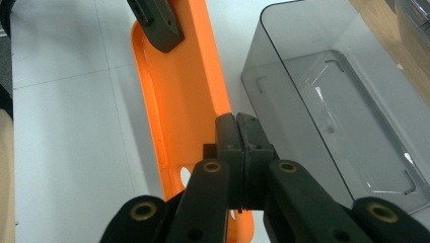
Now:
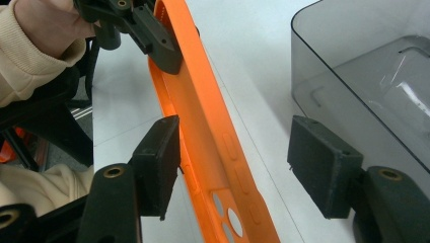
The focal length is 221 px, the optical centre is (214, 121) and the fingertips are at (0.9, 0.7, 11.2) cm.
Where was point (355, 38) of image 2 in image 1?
[300, 41]
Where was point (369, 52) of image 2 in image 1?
[305, 55]
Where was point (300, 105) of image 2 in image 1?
[246, 88]
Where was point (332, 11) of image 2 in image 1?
[292, 14]
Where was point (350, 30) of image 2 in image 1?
[299, 34]
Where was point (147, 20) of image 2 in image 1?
out of view
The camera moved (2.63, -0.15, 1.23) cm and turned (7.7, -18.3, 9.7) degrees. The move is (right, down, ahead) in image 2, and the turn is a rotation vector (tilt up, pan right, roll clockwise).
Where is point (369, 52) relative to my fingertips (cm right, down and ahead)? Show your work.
Same point in image 1: (305, 55)
Lens distortion: small, but the parallax is too slight for a reliable depth
Depth ≈ 25.8 cm
Right of the camera ≈ 18.3 cm
Down from the camera ≈ -8.1 cm
From the fingertips = (right, down, depth) − fingertips = (18.3, -8.1, 25.8) − (0.9, 0.7, 11.2) = (17.4, -8.8, 14.6) cm
Would closing now pinch that exact spot? no
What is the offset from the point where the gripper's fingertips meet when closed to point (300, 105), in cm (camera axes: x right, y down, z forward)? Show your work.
Same point in image 1: (246, 88)
Lens distortion: small
Without the rotation = (246, 88) rotated by (-7.7, 18.3, -9.7) degrees = (319, 105)
Parallax in x = 319 − 300 = 19 px
Pixels from centre = 319 − 214 = 105 px
Depth = (focal length × move right − pixels from centre × move ahead) / parallax = (221 × 2.63 − 105 × 1.23) / 19 = (581.23 − 129.15) / 19 = 452.08 / 19 = 23.8 cm
Right of the camera = (x − centre x) × depth / focal length = (300 − 214) × 23.8 / 221 = 9.3 cm
Down from the camera = (y − centre y) × depth / focal length = (105 − 121) × 23.8 / 221 = -1.7 cm
From the fingertips = (right, down, depth) − fingertips = (9.3, -1.7, 23.8) − (0.9, 0.7, 11.2) = (8.4, -2.4, 12.6) cm
Would closing now pinch that exact spot? no
